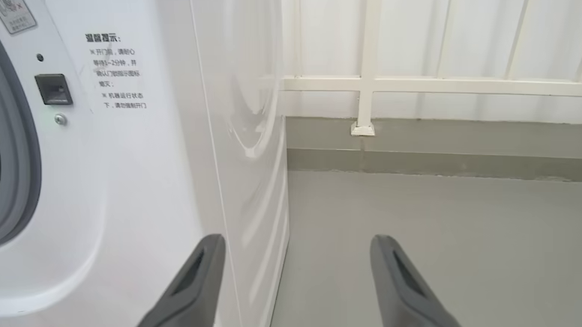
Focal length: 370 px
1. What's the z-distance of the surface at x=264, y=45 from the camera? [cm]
48.1 cm from the camera.
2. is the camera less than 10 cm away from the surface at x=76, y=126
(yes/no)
no
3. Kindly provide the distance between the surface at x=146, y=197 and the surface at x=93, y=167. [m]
Best guess: 0.054 m.
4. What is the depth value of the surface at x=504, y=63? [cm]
107.8 cm.
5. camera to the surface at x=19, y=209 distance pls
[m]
Estimated at 0.316 m.
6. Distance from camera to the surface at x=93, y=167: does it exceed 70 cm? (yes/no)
no
